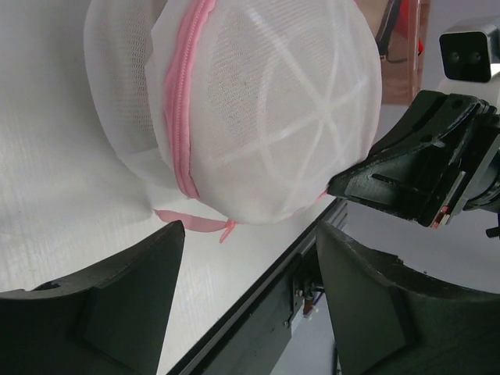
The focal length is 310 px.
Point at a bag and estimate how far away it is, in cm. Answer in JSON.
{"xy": [251, 98], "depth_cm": 13.9}
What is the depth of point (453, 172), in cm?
22.9
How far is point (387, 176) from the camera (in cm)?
23.7
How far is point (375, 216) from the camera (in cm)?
80.3
